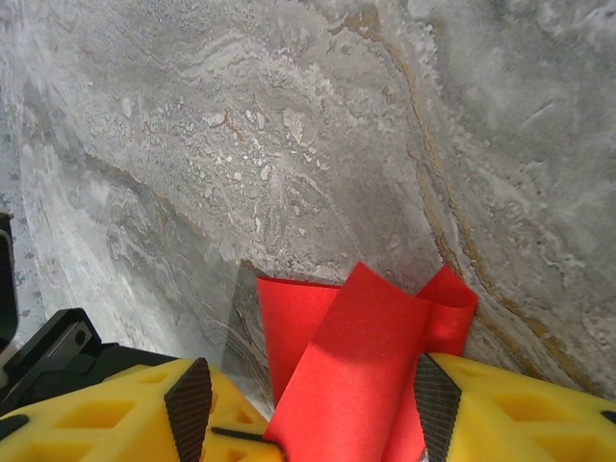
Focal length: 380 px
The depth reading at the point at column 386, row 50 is 0.087 m.
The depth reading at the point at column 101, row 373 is 0.128 m.
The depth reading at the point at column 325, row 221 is 0.111 m.
